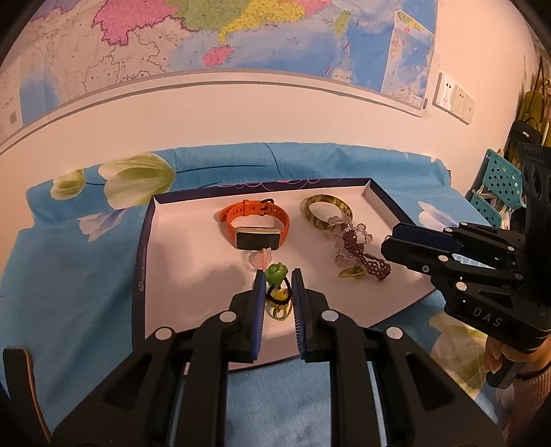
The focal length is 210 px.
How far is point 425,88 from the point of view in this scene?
0.300 metres

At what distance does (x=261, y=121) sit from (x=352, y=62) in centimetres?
18.0

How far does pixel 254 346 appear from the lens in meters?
0.070

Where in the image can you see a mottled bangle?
(327, 211)

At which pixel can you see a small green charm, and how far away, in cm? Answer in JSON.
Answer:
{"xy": [276, 273], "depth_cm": 12.6}

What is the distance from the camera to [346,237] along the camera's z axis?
0.220m

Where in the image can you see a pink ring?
[262, 258]

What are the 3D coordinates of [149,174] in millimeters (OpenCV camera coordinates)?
(-181, -67, 259)

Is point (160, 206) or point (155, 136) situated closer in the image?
point (160, 206)

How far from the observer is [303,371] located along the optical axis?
0.128 m

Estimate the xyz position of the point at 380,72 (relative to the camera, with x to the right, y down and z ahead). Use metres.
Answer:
(0.180, -0.259, 0.267)

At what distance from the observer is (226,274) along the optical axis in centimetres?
18.3

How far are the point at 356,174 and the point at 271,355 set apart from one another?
333 millimetres

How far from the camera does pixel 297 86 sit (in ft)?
0.863

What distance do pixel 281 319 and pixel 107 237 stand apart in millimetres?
214

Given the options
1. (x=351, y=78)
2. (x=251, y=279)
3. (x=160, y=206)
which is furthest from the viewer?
(x=351, y=78)

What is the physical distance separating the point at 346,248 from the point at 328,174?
174mm

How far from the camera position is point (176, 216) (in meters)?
0.226

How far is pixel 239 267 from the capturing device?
0.191 meters

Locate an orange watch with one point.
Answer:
(255,225)

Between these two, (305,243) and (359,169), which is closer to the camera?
(305,243)

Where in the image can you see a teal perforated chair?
(496, 186)
